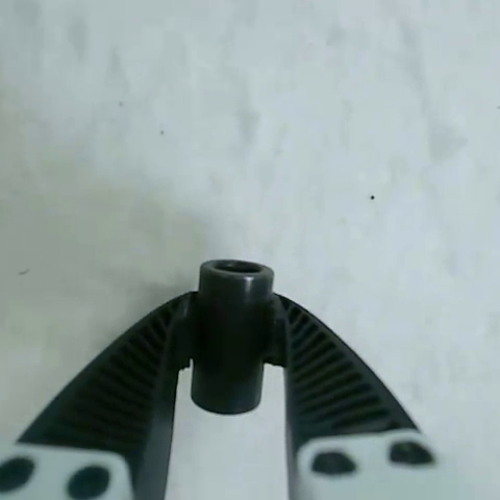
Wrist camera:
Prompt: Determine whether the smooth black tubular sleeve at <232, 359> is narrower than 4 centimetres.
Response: yes

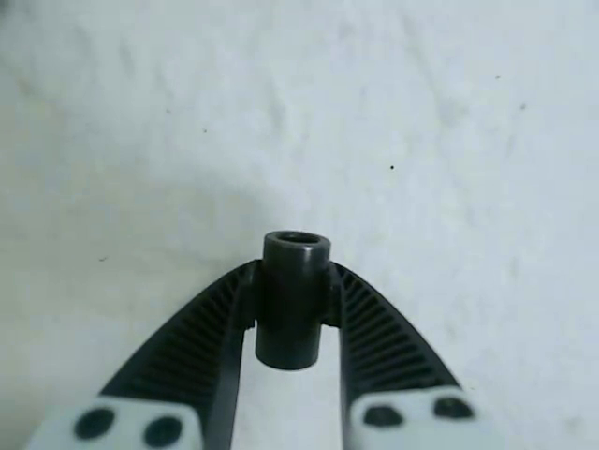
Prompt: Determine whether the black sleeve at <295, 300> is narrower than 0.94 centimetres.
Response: no

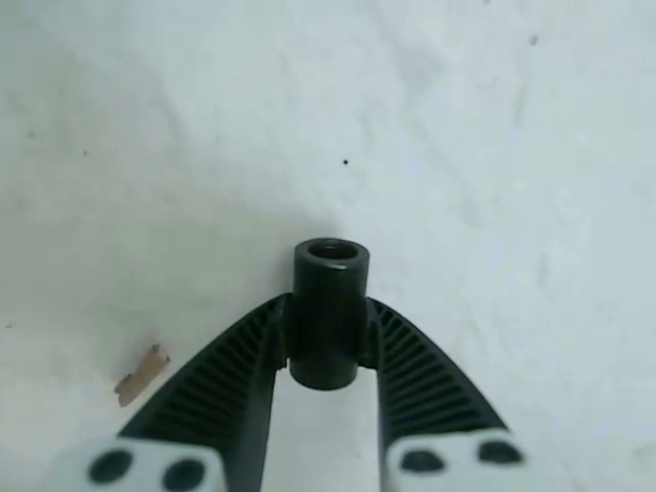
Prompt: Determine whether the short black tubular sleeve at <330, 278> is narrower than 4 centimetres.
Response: yes

